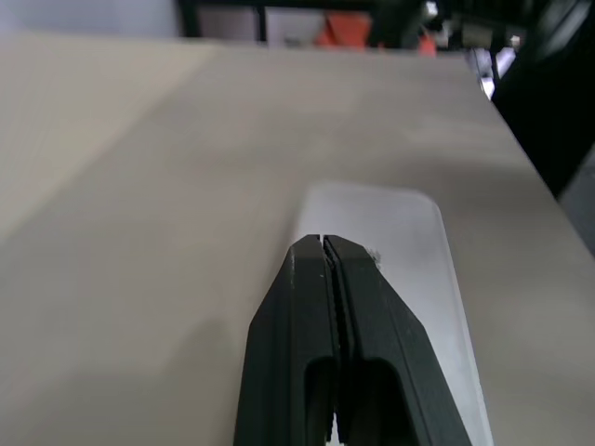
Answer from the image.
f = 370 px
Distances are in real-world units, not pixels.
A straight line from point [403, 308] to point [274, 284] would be 2.6 centimetres long.
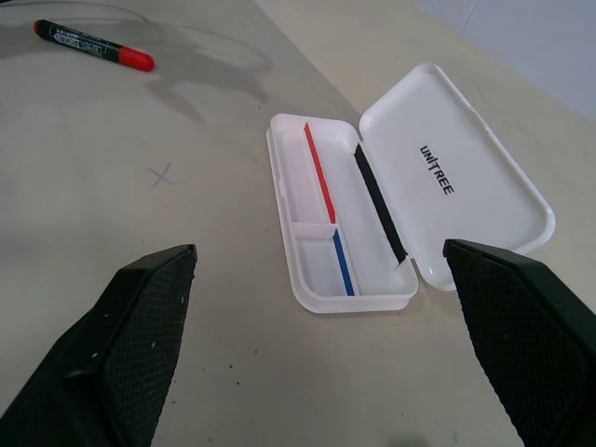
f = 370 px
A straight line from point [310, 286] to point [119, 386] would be 21.1 centimetres long.
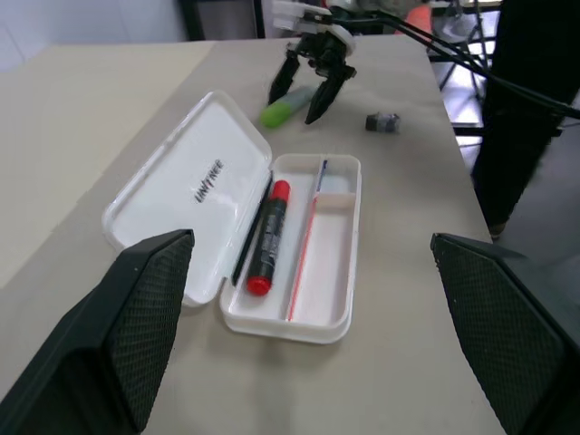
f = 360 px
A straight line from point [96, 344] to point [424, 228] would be 25.4 centimetres long.
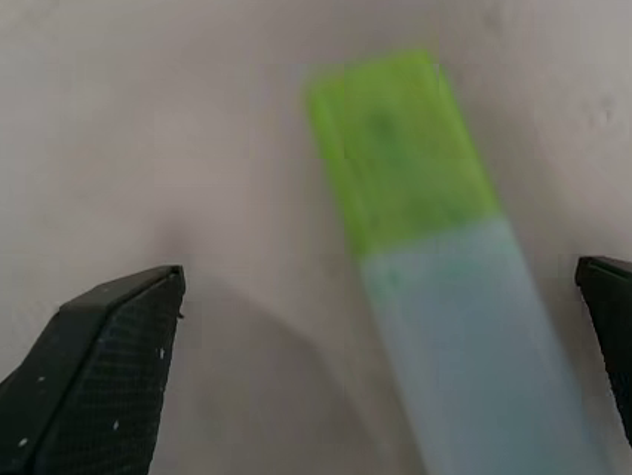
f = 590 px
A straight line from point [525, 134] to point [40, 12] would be 11.2 centimetres long.
